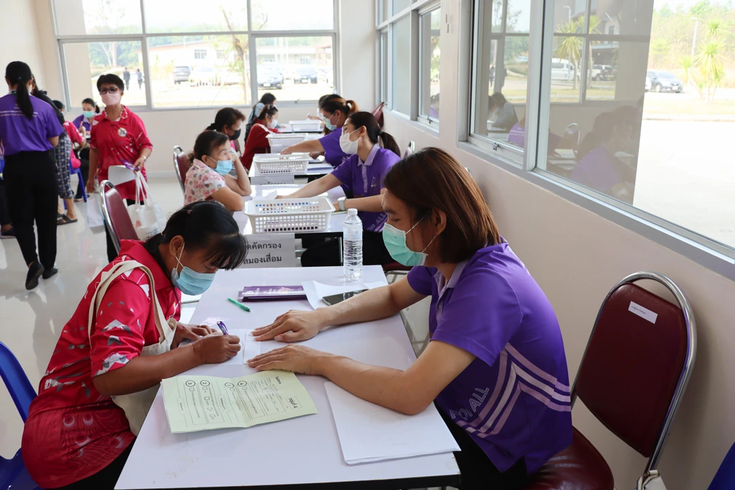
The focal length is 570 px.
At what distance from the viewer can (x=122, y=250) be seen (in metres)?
1.50

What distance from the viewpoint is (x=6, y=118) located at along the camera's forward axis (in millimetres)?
3828

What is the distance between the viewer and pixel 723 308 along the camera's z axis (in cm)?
129

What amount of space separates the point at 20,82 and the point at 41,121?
28cm

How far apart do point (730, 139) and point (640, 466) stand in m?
0.93

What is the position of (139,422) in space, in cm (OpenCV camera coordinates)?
(-55, 43, 138)

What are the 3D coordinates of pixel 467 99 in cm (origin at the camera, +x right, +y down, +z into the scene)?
(66, -96, 375)

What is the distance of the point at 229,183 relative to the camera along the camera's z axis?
3.56 meters

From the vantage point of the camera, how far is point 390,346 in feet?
4.99

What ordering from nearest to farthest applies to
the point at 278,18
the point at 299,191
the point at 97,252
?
1. the point at 299,191
2. the point at 97,252
3. the point at 278,18

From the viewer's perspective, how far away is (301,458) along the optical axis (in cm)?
107

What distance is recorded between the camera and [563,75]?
2475 mm

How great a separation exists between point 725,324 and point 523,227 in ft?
4.38

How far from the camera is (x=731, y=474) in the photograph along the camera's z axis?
103 cm

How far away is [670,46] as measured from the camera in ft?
5.65

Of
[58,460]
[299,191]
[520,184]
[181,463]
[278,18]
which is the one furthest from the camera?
[278,18]

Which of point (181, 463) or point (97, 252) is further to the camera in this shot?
point (97, 252)

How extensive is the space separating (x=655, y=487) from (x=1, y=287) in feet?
14.5

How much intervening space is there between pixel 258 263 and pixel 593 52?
5.57ft

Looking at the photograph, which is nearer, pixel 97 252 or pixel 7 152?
pixel 7 152

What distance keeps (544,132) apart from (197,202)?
5.56 feet

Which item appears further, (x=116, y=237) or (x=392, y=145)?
(x=392, y=145)

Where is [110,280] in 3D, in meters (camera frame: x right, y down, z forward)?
(-0.60, 0.08, 1.33)
